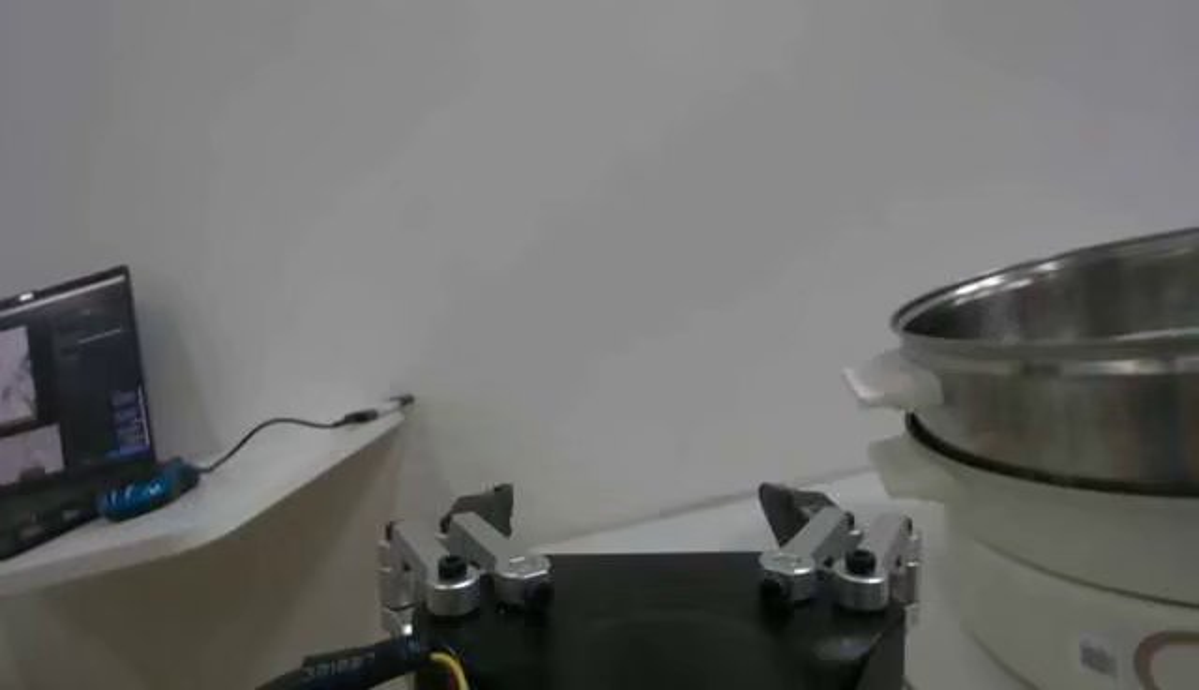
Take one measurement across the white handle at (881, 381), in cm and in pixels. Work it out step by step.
Physical size ≈ 5.4 cm
Edges: (847, 381), (937, 381)
Size in pixels = 937 − 847 = 90 px
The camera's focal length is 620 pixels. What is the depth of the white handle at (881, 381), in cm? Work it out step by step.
Depth = focal length × physical size ÷ size in pixels = 620 × 5.4 ÷ 90 = 37.2 cm
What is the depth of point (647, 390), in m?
0.724
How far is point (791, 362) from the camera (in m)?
0.700
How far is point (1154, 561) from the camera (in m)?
0.276
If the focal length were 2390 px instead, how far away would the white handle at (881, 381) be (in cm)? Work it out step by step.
Depth = focal length × physical size ÷ size in pixels = 2390 × 5.4 ÷ 90 = 143.4 cm
